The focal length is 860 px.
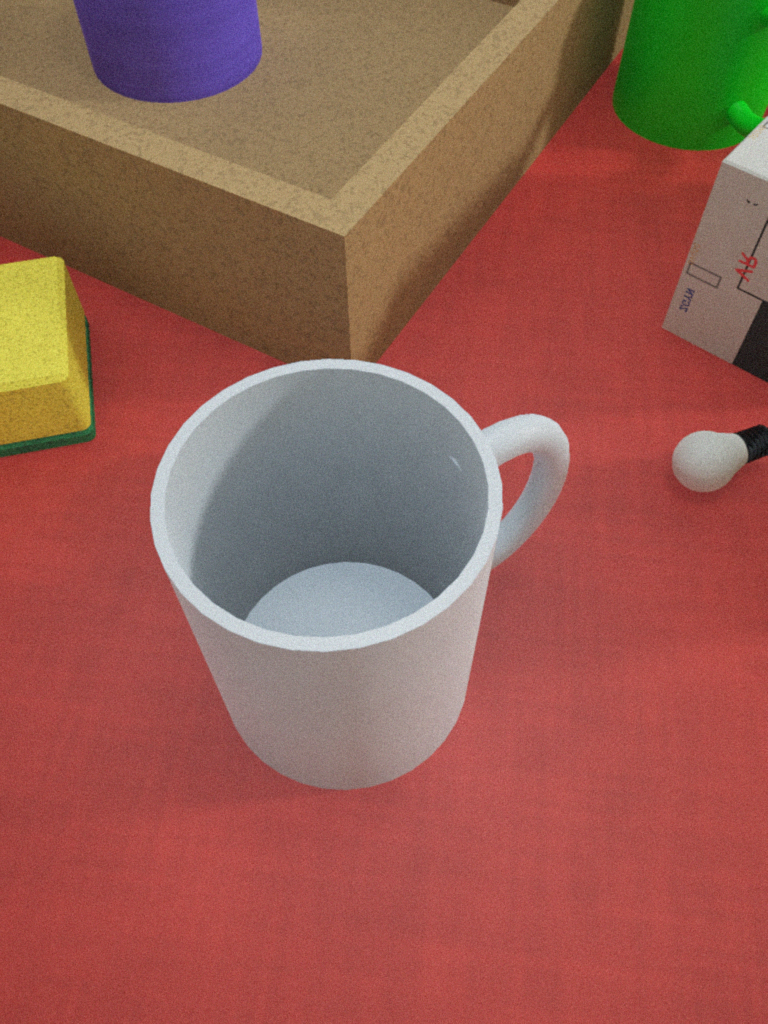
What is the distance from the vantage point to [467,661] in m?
0.225

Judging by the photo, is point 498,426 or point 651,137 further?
point 651,137

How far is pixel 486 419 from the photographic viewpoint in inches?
12.93

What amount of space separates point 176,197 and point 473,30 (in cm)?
26.1

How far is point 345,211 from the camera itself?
28.0 centimetres

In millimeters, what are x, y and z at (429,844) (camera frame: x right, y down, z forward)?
(13, 94, 245)

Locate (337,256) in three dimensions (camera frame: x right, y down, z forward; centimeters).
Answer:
(-1.5, -8.3, 28.2)

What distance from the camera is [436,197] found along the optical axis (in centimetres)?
32.6

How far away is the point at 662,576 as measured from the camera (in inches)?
11.46

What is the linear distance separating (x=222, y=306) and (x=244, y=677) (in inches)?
7.43

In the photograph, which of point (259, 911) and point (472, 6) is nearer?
point (259, 911)

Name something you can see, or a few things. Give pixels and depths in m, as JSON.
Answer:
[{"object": "mug", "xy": [341, 552], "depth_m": 0.285}]

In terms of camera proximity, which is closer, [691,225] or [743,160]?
[743,160]

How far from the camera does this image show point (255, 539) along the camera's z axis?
256mm

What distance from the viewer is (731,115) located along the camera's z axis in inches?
15.75

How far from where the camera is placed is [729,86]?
1.284ft

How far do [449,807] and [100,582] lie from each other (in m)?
0.137

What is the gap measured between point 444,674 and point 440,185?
0.200 metres
